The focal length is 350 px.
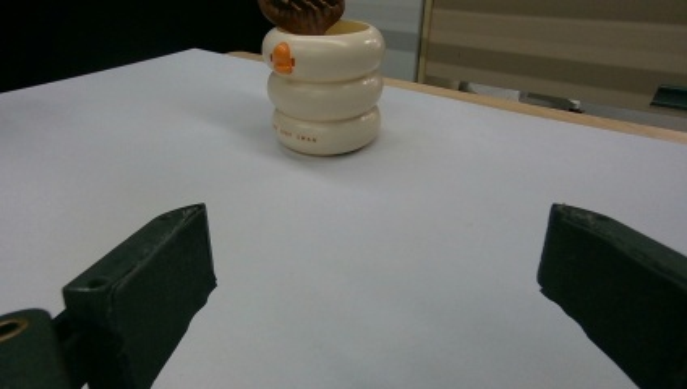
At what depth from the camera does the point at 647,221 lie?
236mm

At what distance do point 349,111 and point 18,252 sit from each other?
0.24 metres

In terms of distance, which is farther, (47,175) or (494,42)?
(494,42)

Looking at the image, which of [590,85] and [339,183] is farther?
[590,85]

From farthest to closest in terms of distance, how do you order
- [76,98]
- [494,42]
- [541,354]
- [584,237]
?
[494,42], [76,98], [541,354], [584,237]

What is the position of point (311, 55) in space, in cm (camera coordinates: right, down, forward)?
(-2.3, -10.2, 26.1)

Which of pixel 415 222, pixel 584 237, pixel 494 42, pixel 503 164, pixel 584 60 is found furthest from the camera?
pixel 494 42

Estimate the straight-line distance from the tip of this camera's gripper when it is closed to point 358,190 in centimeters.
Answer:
15.9

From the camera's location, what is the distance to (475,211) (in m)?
0.25

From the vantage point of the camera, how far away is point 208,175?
290 millimetres

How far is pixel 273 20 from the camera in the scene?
29.5 centimetres

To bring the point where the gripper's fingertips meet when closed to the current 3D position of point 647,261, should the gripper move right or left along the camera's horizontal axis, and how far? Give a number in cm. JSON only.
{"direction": "right", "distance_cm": 4.9}

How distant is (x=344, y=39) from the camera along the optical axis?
264 millimetres

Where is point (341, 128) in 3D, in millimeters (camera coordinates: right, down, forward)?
(-1, -55, 299)

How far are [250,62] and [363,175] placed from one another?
392 mm

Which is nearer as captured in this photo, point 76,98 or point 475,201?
point 475,201

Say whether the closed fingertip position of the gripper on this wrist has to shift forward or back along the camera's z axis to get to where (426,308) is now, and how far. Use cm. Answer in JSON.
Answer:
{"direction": "forward", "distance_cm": 6.9}

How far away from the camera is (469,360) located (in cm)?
15.8

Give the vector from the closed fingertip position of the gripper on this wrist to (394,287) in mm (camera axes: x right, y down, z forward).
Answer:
(20, 45, 81)

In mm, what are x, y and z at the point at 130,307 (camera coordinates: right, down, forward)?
(-37, 20, 61)

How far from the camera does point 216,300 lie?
0.19m

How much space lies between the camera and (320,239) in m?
0.23

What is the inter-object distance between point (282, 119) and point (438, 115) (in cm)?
18.1

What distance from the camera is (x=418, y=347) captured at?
16.4cm

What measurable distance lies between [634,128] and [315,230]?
409mm

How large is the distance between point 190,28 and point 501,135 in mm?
1176

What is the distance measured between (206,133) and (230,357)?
254 mm
